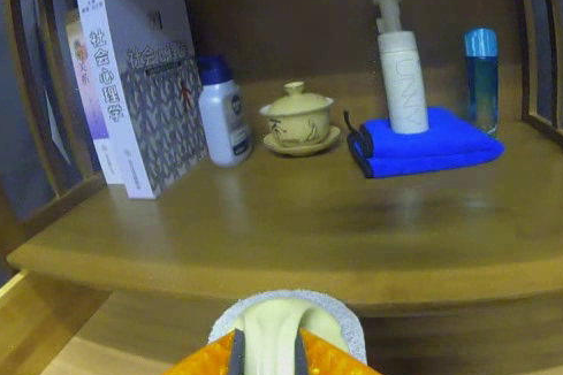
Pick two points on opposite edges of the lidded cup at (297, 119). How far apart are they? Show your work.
Actual size: about 6.9 cm
Endpoints: (265, 128), (329, 111)
Size in pixels = sqrt((329 - 265)^2 + (128 - 111)^2) = 66 px
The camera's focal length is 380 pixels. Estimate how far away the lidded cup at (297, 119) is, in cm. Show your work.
Depth = focal length * actual size / size in pixels = 380 * 6.9 / 66 = 39.7 cm
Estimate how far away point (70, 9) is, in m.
0.34
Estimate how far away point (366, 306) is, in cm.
18.2
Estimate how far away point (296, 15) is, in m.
0.44
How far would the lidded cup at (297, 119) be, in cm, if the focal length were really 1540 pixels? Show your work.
Depth = focal length * actual size / size in pixels = 1540 * 6.9 / 66 = 161.0 cm
